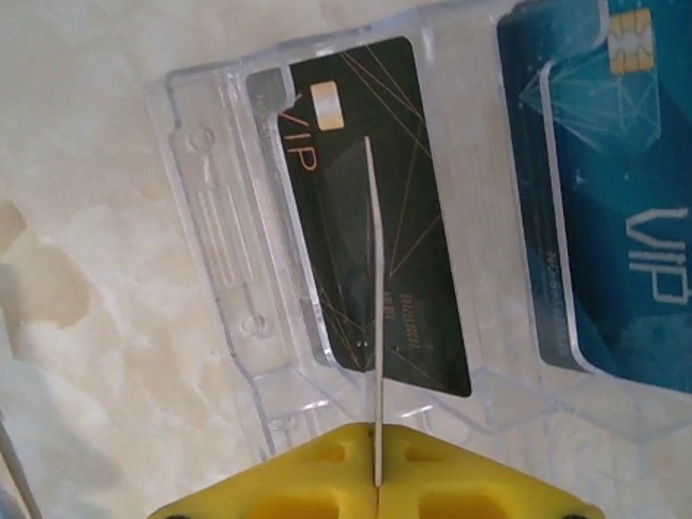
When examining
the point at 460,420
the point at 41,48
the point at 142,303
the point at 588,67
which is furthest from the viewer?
the point at 460,420

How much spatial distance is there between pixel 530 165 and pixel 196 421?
0.136 m

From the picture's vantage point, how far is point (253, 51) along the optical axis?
0.174 metres

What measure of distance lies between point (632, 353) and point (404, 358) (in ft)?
0.177

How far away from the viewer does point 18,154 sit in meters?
0.161

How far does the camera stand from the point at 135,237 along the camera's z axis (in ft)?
0.577

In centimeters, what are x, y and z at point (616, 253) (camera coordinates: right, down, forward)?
(5.8, -0.1, 12.1)

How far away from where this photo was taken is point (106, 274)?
0.576 ft

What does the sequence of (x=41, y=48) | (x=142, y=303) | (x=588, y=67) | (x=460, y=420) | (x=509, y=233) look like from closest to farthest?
(x=588, y=67)
(x=509, y=233)
(x=41, y=48)
(x=142, y=303)
(x=460, y=420)

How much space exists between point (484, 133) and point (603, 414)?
17.9cm

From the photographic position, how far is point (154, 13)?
16.3cm

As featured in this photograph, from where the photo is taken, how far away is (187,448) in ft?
0.643

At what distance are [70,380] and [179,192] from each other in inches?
2.62

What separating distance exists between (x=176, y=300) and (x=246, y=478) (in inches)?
4.66

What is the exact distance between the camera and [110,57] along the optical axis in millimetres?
163

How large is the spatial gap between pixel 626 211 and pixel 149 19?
5.38 inches

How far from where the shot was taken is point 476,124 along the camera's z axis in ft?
0.410

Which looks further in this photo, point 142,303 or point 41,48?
point 142,303

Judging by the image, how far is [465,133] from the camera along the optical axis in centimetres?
12.4

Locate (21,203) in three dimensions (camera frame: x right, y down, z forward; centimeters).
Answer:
(-9.2, -1.6, 16.5)

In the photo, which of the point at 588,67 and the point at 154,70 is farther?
the point at 154,70

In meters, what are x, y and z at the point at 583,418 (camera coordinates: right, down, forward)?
(0.103, 0.069, 0.248)

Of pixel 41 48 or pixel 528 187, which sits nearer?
pixel 528 187
